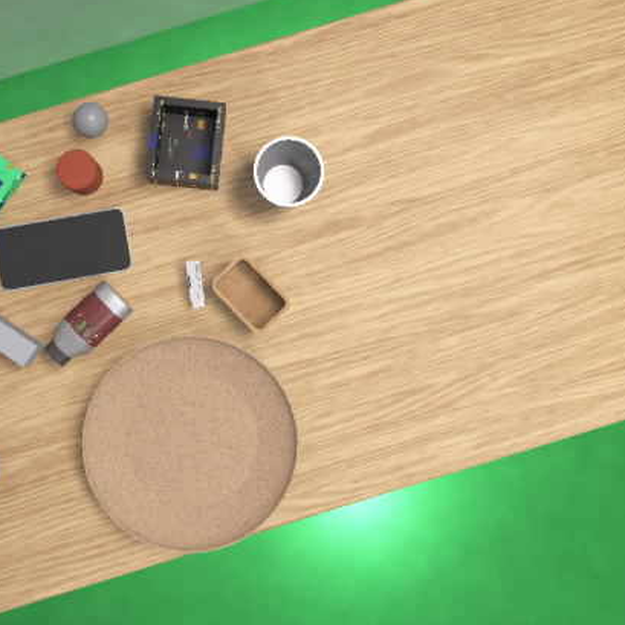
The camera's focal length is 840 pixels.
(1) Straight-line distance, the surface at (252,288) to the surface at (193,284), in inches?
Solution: 2.7
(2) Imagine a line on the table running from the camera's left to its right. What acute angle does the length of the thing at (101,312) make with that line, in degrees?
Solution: 44
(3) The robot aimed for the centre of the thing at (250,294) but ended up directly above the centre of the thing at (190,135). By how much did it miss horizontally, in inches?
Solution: 7.1
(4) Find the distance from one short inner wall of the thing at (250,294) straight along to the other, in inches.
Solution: 2.7
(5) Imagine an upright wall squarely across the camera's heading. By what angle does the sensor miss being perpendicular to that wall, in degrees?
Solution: 6
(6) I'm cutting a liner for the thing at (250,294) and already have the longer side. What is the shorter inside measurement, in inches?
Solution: 1.7
